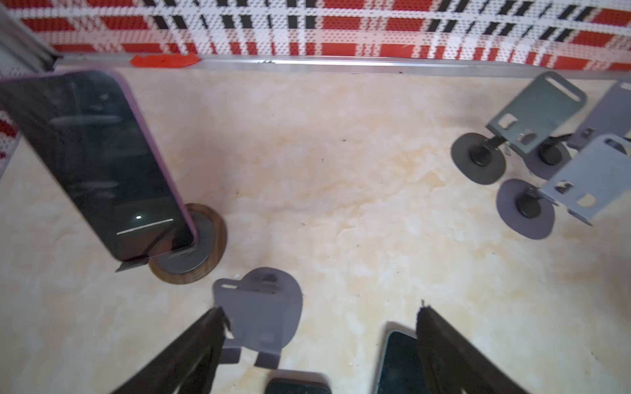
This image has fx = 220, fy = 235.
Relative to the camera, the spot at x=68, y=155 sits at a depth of 6.3in.
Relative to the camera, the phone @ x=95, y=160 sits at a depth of 6.5in.
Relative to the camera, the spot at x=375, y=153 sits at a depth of 13.5in.
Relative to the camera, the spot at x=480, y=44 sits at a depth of 17.2in.
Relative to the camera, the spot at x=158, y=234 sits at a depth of 8.0in.
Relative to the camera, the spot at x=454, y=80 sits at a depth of 15.8in.
